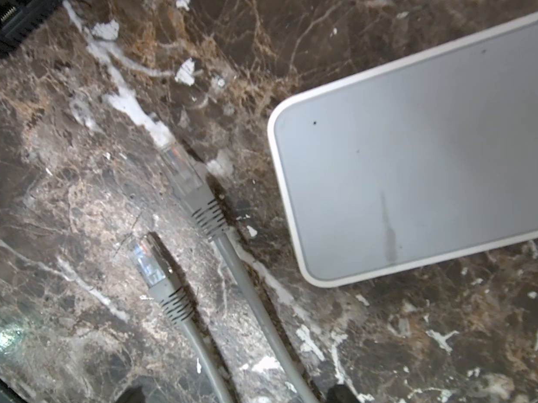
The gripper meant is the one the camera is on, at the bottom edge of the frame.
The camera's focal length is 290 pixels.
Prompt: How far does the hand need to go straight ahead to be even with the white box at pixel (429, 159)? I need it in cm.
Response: 4.4 centimeters

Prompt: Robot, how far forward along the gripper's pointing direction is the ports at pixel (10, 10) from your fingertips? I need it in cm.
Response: 8.5 centimeters

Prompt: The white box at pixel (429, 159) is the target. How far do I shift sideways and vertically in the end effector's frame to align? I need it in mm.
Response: 71 millimeters right / 63 millimeters up

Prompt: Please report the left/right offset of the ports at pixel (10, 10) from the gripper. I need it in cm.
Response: 9.1 centimeters left

